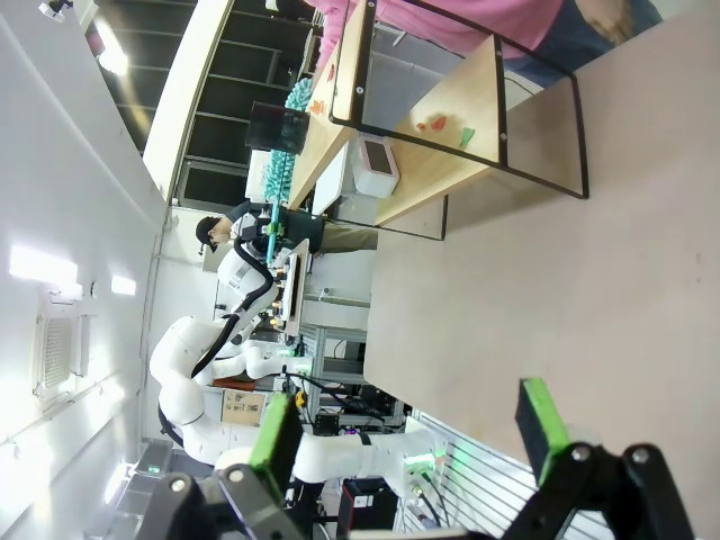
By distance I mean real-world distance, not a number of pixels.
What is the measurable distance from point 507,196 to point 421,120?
199 mm

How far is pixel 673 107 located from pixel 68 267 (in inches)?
135.62

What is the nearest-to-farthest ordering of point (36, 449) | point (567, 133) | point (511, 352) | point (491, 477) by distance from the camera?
point (567, 133) → point (511, 352) → point (491, 477) → point (36, 449)

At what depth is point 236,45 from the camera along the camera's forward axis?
5424 mm

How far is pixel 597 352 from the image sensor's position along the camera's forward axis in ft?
1.384

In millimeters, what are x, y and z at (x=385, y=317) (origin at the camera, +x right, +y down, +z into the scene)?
(102, 111, 1213)

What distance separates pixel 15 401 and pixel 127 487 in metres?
2.652

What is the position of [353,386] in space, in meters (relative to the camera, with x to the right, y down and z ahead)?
(0.016, 0.664, 2.503)

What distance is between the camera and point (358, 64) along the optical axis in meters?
0.363

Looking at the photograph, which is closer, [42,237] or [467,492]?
[467,492]

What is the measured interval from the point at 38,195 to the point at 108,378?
2.313 m

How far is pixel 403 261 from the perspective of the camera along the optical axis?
1132 millimetres

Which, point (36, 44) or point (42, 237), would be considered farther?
point (42, 237)

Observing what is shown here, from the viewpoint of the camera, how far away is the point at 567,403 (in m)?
0.457

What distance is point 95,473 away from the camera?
3.094 meters

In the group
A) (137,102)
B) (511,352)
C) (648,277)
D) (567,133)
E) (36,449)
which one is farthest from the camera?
(137,102)

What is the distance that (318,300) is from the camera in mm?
2624

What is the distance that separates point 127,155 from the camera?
3655 millimetres

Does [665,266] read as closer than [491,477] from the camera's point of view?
Yes

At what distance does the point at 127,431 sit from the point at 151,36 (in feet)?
18.129

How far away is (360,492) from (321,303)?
126.0 cm

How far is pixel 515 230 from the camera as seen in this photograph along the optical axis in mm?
636

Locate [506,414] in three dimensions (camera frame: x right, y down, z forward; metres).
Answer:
(0.241, 0.208, 0.581)
